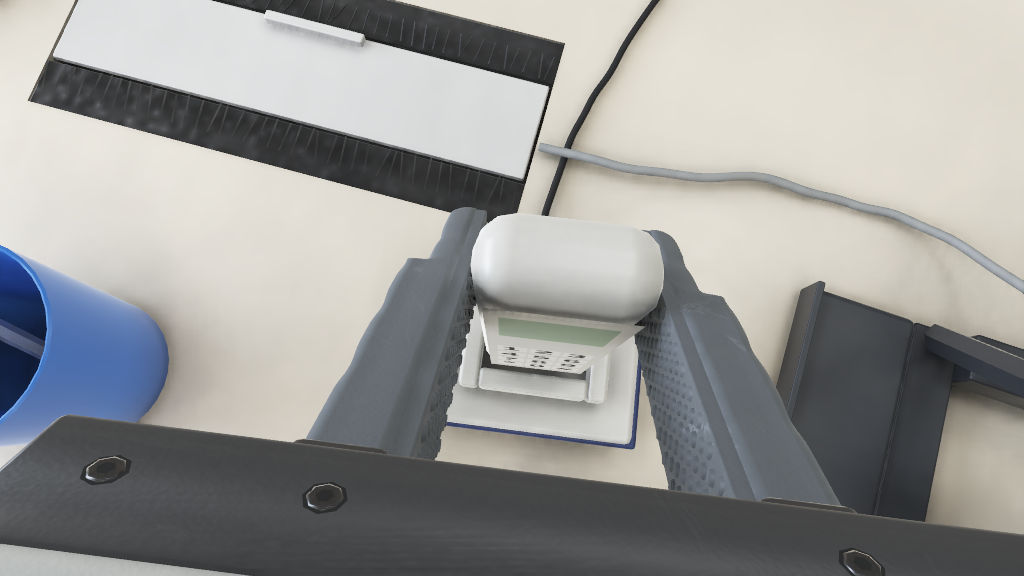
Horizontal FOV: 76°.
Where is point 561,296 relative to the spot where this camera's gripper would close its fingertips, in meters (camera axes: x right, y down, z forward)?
(-0.003, 0.012, -0.060)

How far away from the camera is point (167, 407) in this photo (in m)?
0.340

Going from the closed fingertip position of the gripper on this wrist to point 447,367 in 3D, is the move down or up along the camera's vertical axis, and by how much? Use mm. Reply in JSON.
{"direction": "down", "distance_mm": 26}

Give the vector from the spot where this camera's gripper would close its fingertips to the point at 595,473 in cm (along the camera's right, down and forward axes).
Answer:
(2.8, 10.6, 13.0)

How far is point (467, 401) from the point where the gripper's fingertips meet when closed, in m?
0.127

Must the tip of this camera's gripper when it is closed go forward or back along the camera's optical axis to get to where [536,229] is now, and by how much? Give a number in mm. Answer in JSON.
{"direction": "back", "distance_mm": 58}

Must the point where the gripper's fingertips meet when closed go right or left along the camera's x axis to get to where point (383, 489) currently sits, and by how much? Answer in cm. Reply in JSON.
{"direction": "left", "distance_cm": 2.9}

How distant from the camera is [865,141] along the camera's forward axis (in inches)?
14.96

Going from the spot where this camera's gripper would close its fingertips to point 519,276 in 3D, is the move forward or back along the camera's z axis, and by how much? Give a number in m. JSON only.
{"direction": "back", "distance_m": 0.061}

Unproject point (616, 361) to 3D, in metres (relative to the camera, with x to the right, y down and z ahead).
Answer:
(0.050, 0.035, 0.317)

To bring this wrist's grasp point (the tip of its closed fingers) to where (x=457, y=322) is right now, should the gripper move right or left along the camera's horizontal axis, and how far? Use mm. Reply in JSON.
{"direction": "left", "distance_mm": 26}

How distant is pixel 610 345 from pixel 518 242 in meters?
0.054

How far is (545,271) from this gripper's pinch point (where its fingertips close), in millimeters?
62

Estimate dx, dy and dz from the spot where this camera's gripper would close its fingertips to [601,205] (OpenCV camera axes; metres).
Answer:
(0.036, -0.036, 0.161)

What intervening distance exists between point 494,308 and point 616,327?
2.9cm

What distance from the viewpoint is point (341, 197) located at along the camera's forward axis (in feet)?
1.204

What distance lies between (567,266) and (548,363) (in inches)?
4.38

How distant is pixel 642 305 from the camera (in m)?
0.149

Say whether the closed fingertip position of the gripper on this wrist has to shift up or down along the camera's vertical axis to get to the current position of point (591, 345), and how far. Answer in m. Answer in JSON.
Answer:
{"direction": "down", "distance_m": 0.027}

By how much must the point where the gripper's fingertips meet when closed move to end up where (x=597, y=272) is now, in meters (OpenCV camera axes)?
(0.005, 0.007, -0.061)
